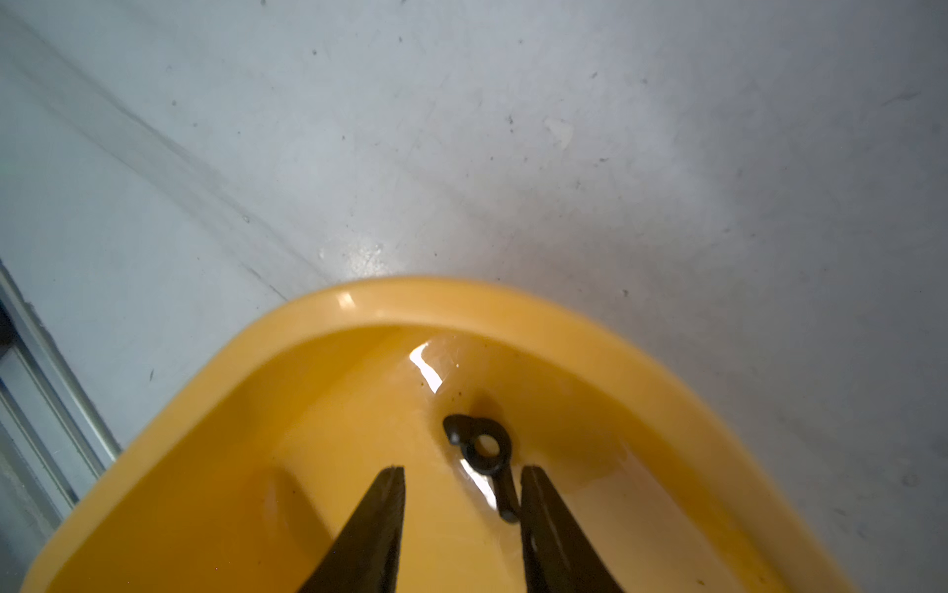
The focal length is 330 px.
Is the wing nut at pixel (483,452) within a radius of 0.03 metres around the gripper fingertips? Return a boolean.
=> True
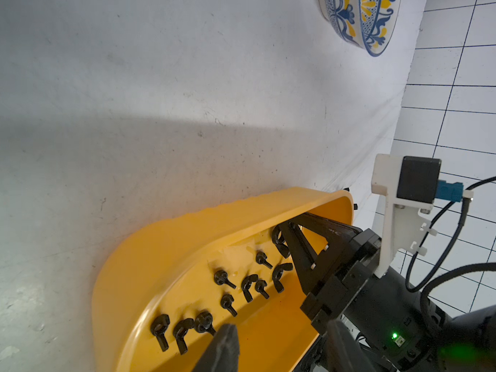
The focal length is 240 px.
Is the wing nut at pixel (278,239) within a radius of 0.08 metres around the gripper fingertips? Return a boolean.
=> False
